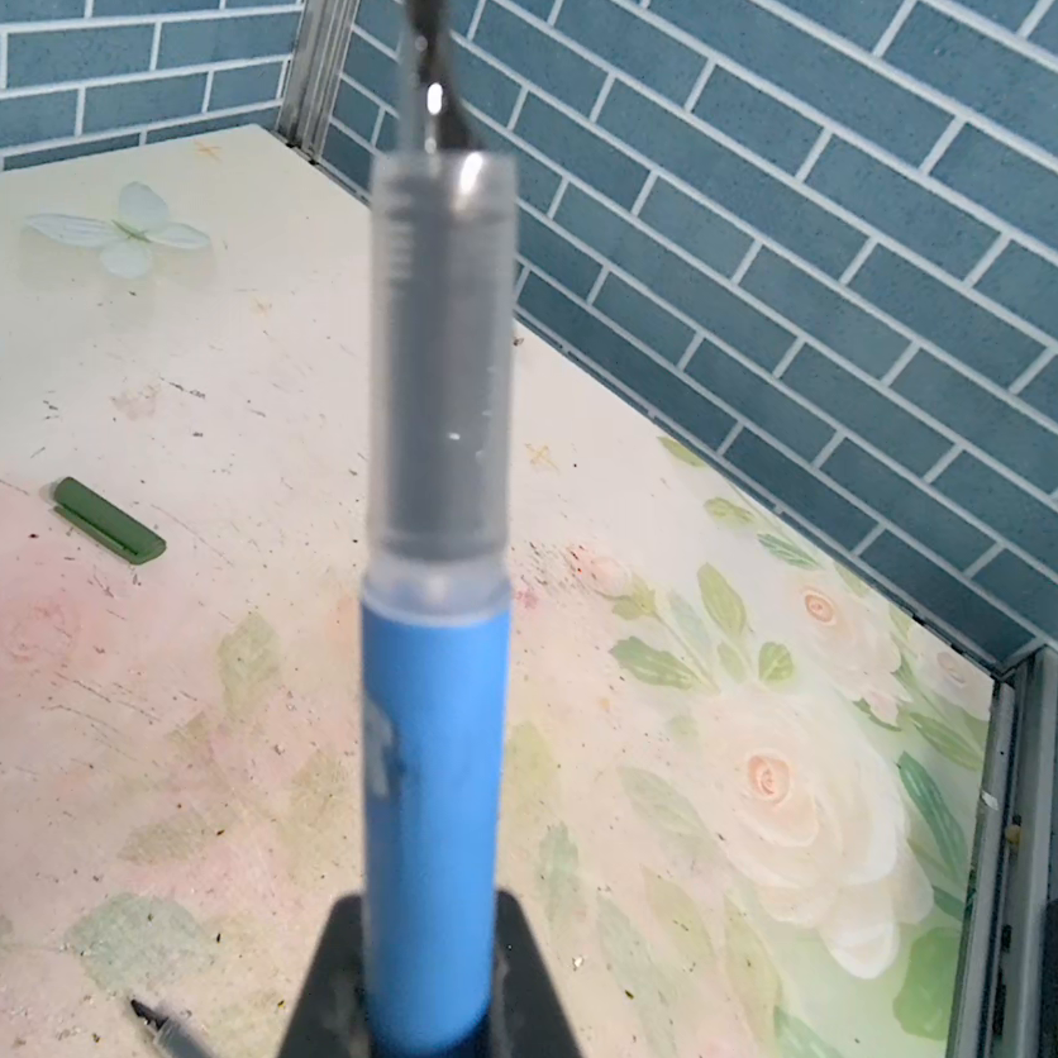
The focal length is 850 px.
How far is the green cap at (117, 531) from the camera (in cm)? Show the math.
Actual size: about 6.2 cm
Endpoints: (49, 486), (157, 557)
Apparent size = sqrt((157 - 49)^2 + (557 - 486)^2) = 129 px
Distance from the camera = focal length * actual size / apparent size = 850 * 6.2 / 129 = 40.9 cm
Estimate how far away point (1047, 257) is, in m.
0.528
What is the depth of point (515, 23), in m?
0.667
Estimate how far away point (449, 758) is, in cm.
6.5
